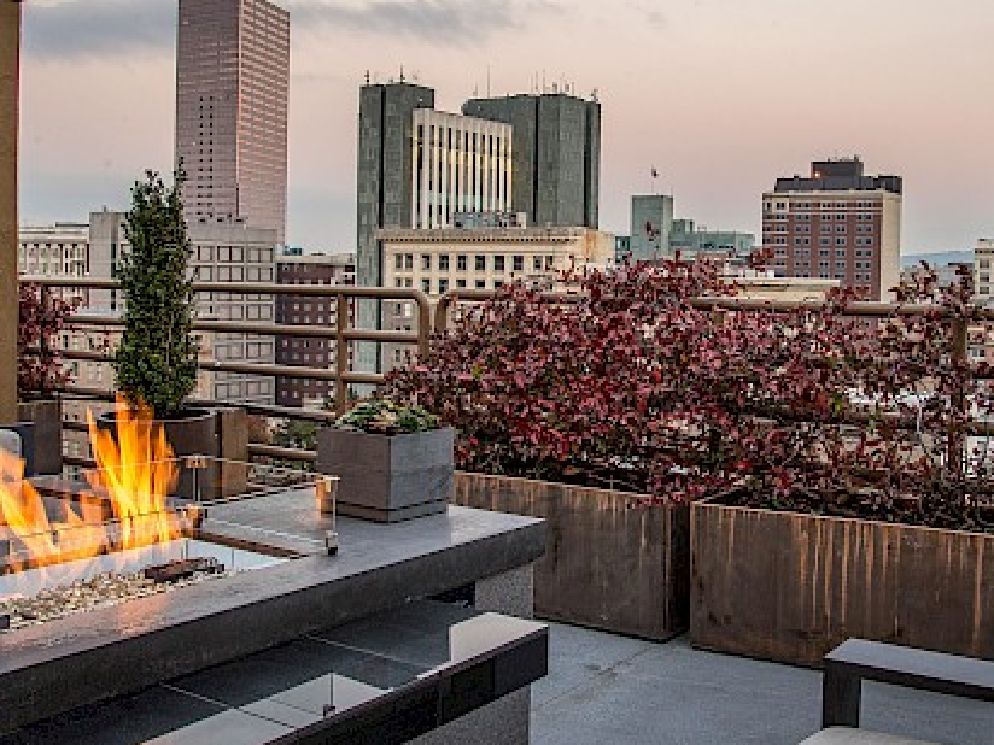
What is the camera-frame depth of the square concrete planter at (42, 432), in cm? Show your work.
Opposite edges: (39, 398), (39, 475)
Real size parallel to the image plane ≈ 22.5 cm
Size in the image = 475 − 398 = 77 px
Focal length ≈ 1290 px
Distance = focal length × real size ÷ size in the image = 1290 × 22.5 ÷ 77 = 376.9 cm
